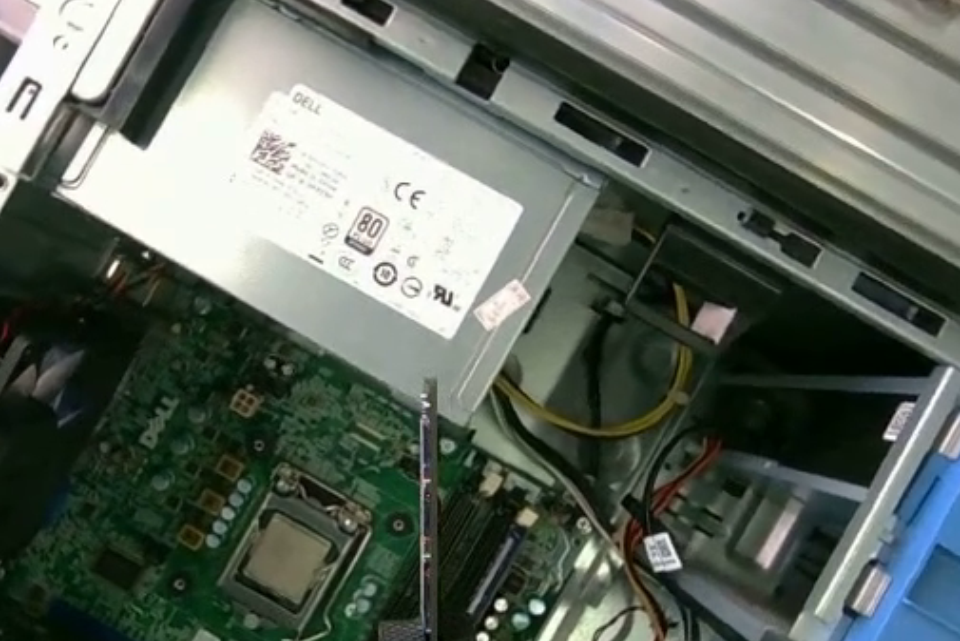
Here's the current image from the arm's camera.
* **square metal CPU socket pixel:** (288, 560)
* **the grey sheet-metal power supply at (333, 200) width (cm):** 7.9
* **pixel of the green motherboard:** (181, 503)
